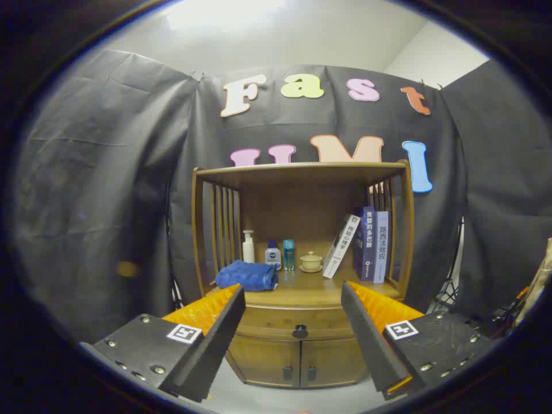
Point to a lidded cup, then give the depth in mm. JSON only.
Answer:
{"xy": [311, 261], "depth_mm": 625}

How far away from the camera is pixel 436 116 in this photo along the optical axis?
2.328 ft

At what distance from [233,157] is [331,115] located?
1.749 feet

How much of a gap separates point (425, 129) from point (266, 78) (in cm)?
98.0

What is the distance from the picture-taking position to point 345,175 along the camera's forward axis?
50.9 cm

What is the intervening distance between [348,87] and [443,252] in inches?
46.35

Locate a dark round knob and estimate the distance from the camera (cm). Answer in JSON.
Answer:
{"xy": [300, 331], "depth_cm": 34.3}

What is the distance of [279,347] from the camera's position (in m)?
0.364

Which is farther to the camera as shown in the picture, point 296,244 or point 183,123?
point 183,123

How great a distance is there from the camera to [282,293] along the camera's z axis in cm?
46.9

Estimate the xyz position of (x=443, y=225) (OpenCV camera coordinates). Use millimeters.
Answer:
(860, 97, 681)

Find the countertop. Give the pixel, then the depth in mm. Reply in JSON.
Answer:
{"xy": [304, 290], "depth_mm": 480}

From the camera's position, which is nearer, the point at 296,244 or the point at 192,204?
the point at 192,204

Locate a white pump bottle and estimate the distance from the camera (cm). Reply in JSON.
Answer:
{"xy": [248, 246], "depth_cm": 68.7}

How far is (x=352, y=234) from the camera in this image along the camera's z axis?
55.2 cm

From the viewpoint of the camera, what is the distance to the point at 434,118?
2.334 ft

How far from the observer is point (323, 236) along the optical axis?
2.398 feet

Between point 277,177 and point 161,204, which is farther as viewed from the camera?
point 161,204

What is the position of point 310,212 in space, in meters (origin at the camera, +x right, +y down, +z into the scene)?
(0.136, 0.025, 0.745)

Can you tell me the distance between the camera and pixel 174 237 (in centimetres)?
78.1

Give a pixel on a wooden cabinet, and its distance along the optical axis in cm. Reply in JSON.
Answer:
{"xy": [298, 241], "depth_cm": 74.4}

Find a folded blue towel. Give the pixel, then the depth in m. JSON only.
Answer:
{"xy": [247, 275], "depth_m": 0.489}

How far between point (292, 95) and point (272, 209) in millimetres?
696
